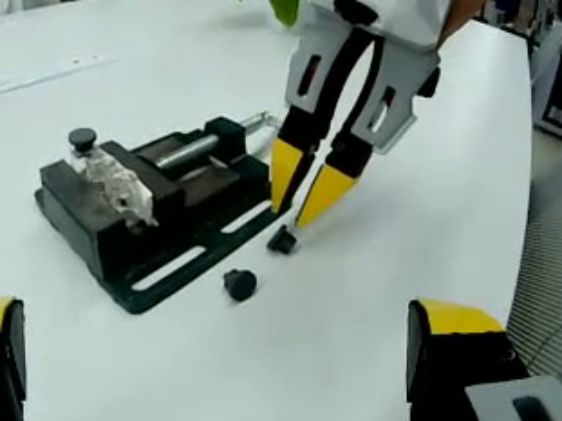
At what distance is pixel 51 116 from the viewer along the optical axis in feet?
1.149

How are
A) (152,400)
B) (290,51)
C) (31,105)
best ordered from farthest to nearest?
(290,51), (31,105), (152,400)

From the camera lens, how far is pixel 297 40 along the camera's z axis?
2.276 ft

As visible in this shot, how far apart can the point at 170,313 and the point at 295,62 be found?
163mm

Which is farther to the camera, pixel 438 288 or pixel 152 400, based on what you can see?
pixel 438 288

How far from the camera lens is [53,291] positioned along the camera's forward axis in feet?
0.635

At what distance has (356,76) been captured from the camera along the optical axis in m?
0.557

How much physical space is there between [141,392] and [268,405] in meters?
0.060

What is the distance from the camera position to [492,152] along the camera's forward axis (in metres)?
0.419

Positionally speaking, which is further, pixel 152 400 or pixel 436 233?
pixel 436 233

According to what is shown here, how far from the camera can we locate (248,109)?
1.367ft

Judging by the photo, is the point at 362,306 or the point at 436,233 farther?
the point at 436,233

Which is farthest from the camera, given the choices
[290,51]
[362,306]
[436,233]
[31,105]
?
[290,51]

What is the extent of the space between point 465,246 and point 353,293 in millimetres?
113

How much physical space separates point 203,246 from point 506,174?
1.128 feet

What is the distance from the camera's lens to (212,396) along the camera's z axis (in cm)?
16.9

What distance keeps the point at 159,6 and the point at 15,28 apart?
0.397 metres

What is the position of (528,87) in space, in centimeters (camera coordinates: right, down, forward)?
(58.6, -24.3, 71.7)

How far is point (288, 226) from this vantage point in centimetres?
27.5

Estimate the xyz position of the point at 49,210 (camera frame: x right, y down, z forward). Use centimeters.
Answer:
(-15.2, 0.5, 22.1)

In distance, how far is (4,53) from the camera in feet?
1.632

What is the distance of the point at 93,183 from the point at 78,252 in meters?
0.045

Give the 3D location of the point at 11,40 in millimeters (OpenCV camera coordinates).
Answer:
(-525, -322, 560)
